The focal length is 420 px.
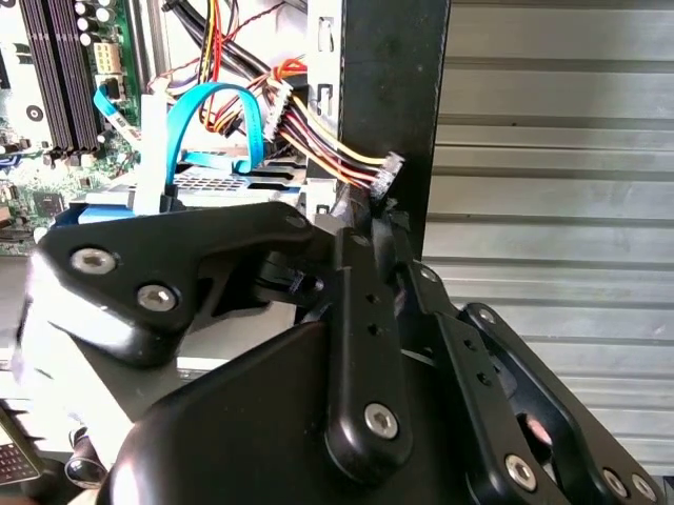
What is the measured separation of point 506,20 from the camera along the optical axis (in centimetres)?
29.2

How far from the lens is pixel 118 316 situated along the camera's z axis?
0.066 meters

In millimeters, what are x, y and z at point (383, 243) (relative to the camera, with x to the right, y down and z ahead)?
(17, -2, 150)

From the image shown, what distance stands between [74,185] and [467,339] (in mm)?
345

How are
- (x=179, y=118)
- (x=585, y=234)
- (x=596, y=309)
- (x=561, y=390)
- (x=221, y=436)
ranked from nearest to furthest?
(x=221, y=436), (x=561, y=390), (x=179, y=118), (x=585, y=234), (x=596, y=309)

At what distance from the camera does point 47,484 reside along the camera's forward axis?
51.5 centimetres

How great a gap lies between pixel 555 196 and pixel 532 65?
4.15 inches

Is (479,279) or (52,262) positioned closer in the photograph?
(52,262)

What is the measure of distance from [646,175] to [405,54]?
0.962 ft

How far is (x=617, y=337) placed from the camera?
39.3 centimetres

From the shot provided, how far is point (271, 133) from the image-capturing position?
0.160 metres

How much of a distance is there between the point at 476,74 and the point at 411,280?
244 mm

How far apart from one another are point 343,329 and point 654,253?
390mm

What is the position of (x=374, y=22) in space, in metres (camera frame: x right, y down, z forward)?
(0.013, -0.077, 0.140)

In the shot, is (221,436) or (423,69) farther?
(423,69)

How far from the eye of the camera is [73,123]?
1.016 feet

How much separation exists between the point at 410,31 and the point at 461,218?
0.231 m

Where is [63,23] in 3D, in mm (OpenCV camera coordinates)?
(-184, -154, 279)

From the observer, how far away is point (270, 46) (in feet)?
0.977

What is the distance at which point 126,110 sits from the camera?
0.307 metres

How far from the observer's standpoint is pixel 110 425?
63mm

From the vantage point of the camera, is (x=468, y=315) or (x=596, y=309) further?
(x=596, y=309)

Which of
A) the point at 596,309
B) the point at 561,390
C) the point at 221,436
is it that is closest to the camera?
the point at 221,436
